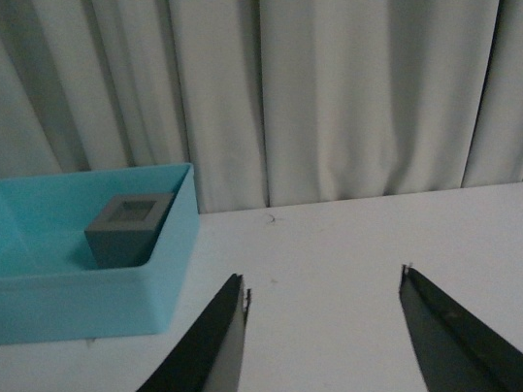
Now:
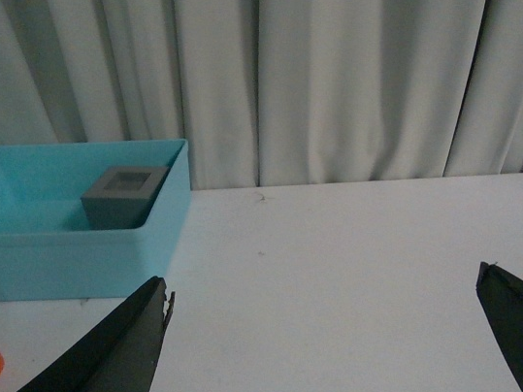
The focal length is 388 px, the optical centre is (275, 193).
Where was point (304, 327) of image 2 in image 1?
[323, 363]
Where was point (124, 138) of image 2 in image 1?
[127, 161]
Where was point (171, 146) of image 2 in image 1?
[175, 170]
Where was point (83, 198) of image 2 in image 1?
[87, 231]
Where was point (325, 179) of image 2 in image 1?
[337, 196]
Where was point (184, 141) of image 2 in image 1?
[189, 165]
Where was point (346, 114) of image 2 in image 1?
[357, 127]
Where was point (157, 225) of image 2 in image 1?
[163, 259]
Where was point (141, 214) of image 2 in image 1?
[146, 247]
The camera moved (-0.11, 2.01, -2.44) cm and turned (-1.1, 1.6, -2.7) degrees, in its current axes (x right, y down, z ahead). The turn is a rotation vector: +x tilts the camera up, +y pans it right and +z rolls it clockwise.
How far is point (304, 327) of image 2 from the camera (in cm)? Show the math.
Match in image 1: (323, 363)
Lens distortion: small
With the camera's turn undone = (323, 363) rotated by (1.1, -1.6, 2.7) degrees = (304, 356)
Disparity in y = 356 - 327 = 29 px
Pixels from centre = 356 - 193 = 163 px
Depth = (focal length * move down - pixels from centre * move ahead) / disparity = (388 * 2.01 - 163 * (-2.44)) / 29 = (779.88 - (-397.72)) / 29 = 1177.6 / 29 = 40.6 cm
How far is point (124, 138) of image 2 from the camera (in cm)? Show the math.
Match in image 1: (127, 161)
Lens distortion: small
With the camera's turn undone = (127, 161) rotated by (1.1, -1.6, 2.7) degrees = (116, 146)
Disparity in x = 116 - 124 = -8 px, too small to triangulate
Estimated depth ≈ 60.6 cm
